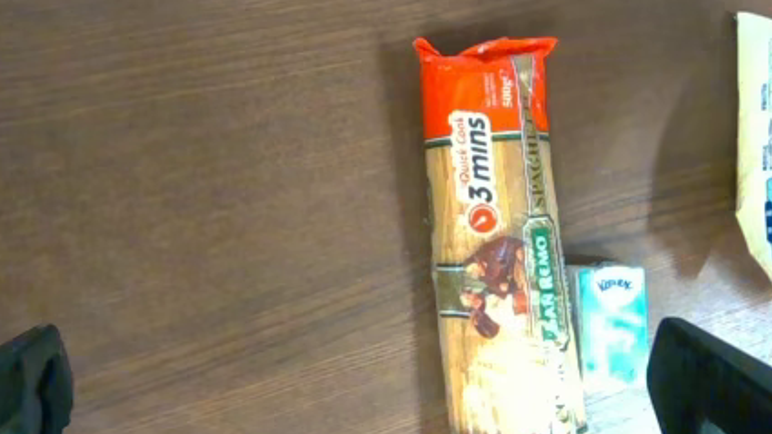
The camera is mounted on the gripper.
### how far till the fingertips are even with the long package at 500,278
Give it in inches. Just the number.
8.3

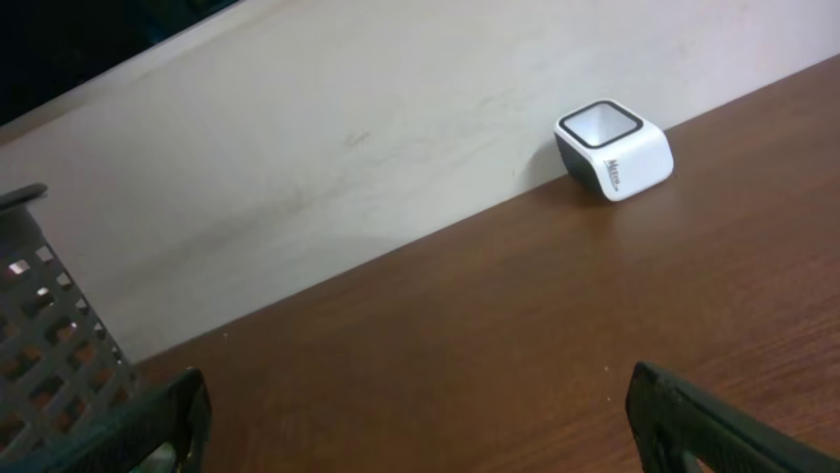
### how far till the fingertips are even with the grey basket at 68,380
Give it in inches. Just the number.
5.5

